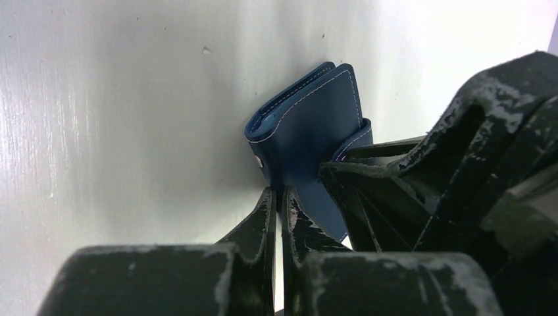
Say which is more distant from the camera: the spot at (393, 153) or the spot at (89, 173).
The spot at (393, 153)
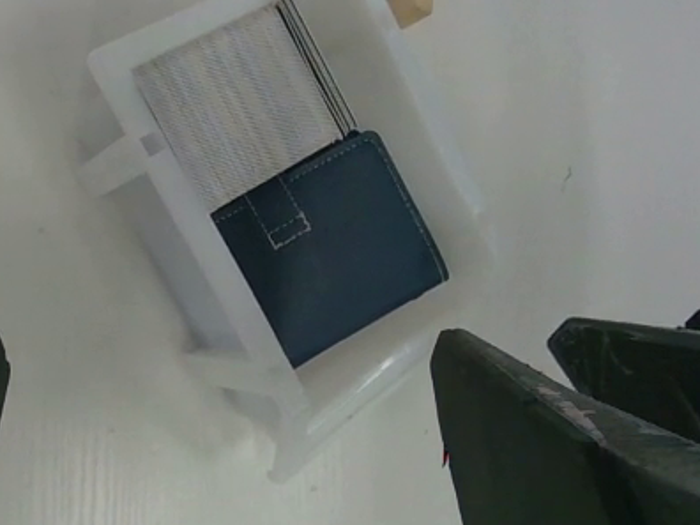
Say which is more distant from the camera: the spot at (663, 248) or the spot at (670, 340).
The spot at (663, 248)
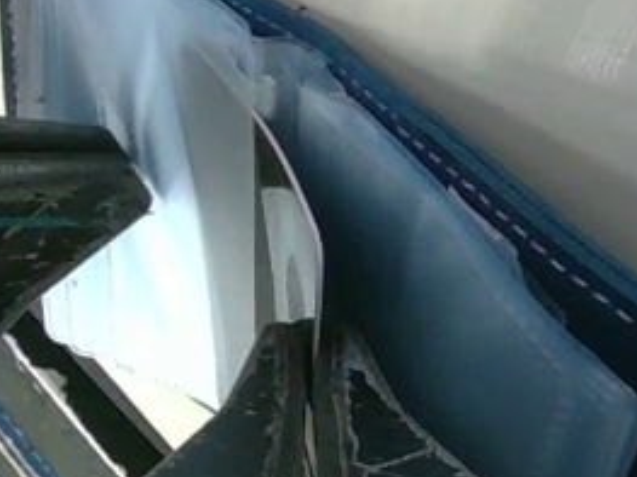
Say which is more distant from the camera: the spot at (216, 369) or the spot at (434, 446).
The spot at (216, 369)
